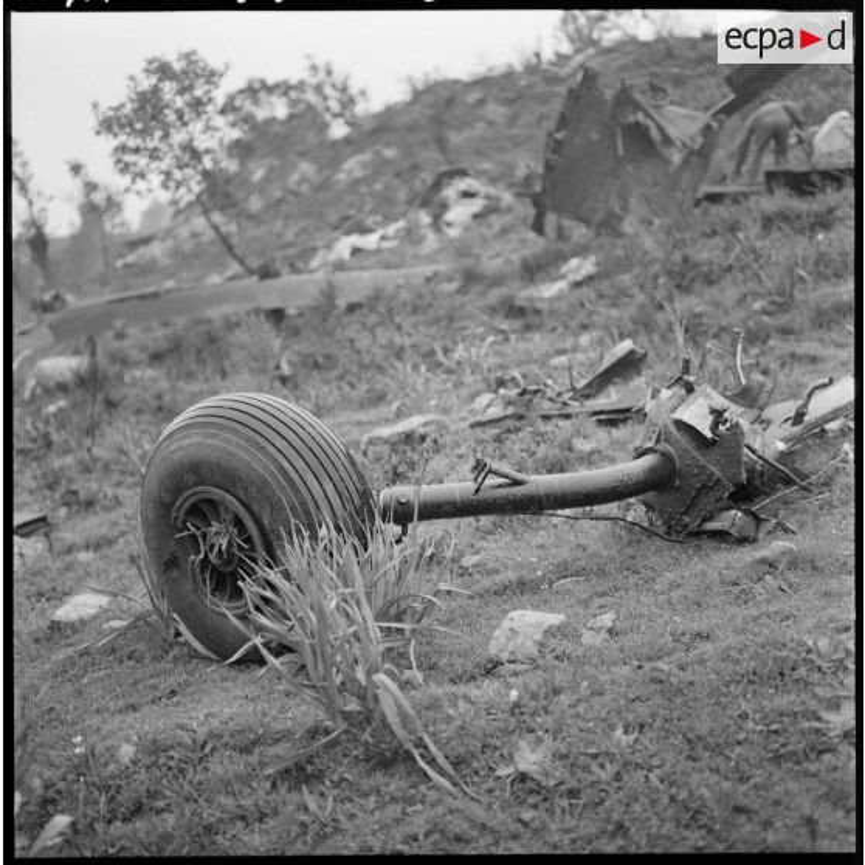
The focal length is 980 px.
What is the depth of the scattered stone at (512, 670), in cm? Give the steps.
Edge pixels: (493, 671), (534, 670)
Actual size ~ 13.1 cm
Size in pixels = sqrt((534 - 493)**2 + (671 - 670)**2) = 41 px
Depth = focal length * actual size / size in pixels = 980 * 13.1 / 41 = 313.1 cm
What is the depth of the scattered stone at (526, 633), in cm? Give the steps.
Edge pixels: (488, 656), (566, 616)
Actual size ~ 29.7 cm
Size in pixels = sqrt((566 - 488)**2 + (656 - 616)**2) = 88 px
Depth = focal length * actual size / size in pixels = 980 * 29.7 / 88 = 330.8 cm
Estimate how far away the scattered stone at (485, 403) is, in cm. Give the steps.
Edge pixels: (473, 410), (495, 394)
Actual size ~ 19.5 cm
Size in pixels = sqrt((495 - 473)**2 + (410 - 394)**2) = 27 px
Depth = focal length * actual size / size in pixels = 980 * 19.5 / 27 = 707.8 cm
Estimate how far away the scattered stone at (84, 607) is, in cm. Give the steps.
Edge pixels: (51, 617), (110, 597)
Actual size ~ 30.9 cm
Size in pixels = sqrt((110 - 51)**2 + (617 - 597)**2) = 62 px
Depth = focal length * actual size / size in pixels = 980 * 30.9 / 62 = 488.4 cm
